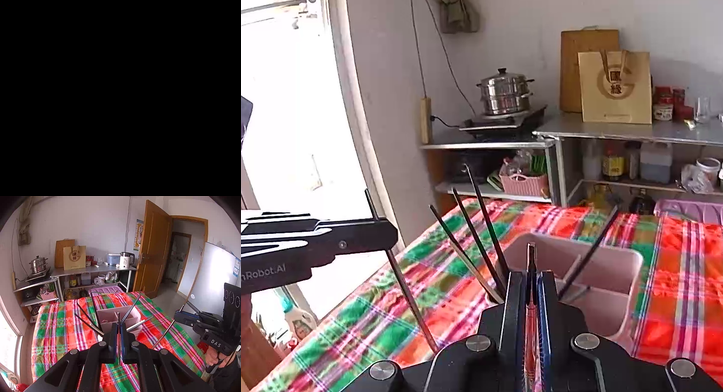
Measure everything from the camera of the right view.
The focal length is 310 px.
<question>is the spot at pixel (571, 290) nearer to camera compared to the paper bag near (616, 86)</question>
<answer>Yes.</answer>
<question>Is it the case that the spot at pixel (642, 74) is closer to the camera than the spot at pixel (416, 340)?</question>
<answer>No.</answer>
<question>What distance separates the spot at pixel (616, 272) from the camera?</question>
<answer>11.9 in.</answer>
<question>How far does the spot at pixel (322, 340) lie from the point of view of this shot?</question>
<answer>16.9 in.</answer>
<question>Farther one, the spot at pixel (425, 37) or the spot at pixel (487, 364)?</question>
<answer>The spot at pixel (425, 37).</answer>
